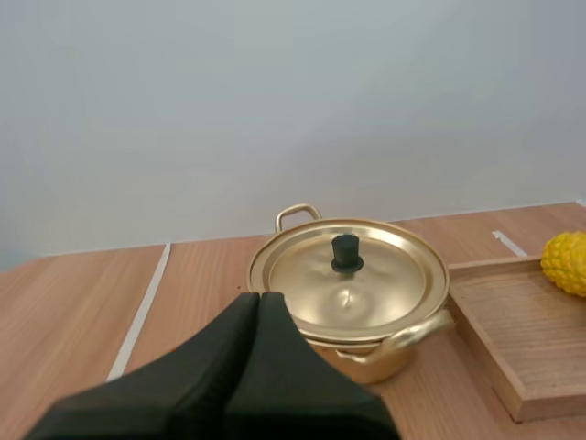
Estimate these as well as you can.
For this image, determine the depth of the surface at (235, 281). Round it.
approximately 43 centimeters
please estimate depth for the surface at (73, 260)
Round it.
approximately 49 centimeters
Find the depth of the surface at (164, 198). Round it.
approximately 48 centimeters
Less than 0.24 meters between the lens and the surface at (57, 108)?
no
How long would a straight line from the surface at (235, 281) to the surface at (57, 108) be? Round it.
approximately 29 centimeters
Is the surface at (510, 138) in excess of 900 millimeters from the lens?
no
